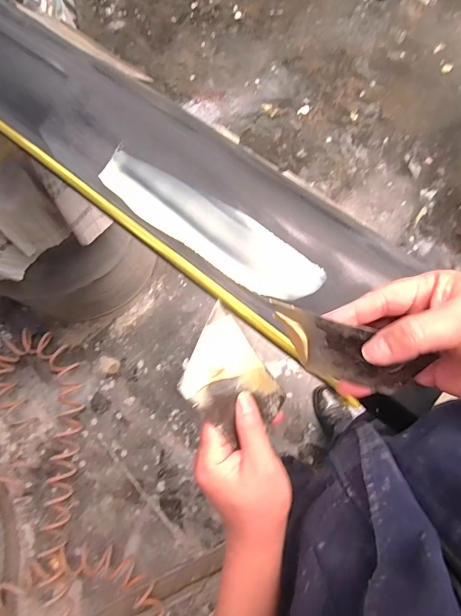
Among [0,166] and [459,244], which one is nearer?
[0,166]

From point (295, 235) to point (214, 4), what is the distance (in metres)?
1.637

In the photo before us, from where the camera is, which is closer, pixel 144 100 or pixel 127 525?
pixel 144 100

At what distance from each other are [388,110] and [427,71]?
208 mm

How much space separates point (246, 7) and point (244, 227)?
1.620m

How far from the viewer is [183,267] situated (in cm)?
39.5

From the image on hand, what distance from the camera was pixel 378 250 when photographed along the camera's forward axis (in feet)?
1.243

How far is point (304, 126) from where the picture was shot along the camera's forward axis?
1.438m

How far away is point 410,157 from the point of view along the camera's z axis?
1403mm

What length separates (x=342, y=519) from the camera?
280mm

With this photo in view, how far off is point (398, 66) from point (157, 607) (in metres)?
2.050

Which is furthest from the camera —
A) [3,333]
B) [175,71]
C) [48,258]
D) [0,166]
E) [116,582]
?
[175,71]

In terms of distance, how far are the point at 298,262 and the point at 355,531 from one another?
22.9 centimetres

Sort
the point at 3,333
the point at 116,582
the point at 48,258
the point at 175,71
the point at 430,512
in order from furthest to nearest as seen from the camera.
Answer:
1. the point at 175,71
2. the point at 3,333
3. the point at 116,582
4. the point at 48,258
5. the point at 430,512

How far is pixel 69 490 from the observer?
47.42 inches

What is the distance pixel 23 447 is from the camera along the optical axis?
1.228m

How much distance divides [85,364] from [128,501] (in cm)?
46.8

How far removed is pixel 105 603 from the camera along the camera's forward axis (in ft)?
3.886

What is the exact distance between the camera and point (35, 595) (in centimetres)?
112.8

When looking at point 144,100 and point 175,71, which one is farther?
point 175,71

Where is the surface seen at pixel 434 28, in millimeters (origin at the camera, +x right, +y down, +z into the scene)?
(798, -1093, 1479)

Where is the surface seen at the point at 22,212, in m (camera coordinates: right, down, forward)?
(-0.365, -0.168, 0.665)

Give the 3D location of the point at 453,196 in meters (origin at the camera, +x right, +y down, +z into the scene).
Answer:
(0.806, -0.402, 1.365)
